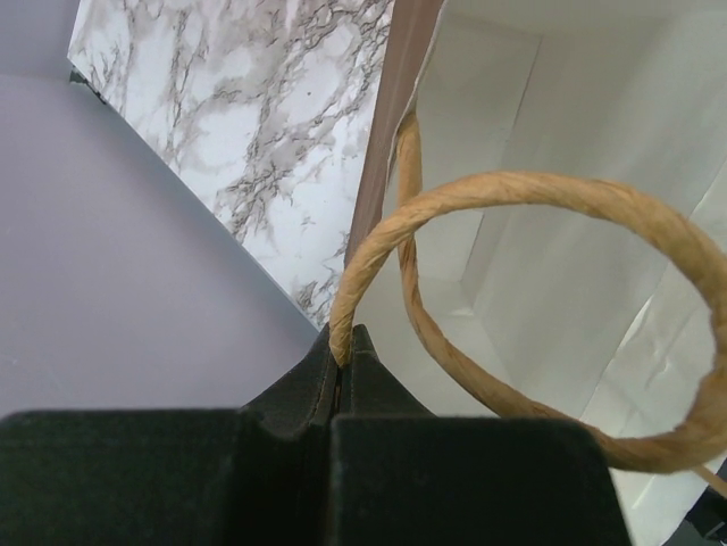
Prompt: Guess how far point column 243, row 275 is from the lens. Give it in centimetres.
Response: Around 53.7 cm.

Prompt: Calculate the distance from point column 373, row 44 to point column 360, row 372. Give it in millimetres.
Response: The distance is about 380 mm.

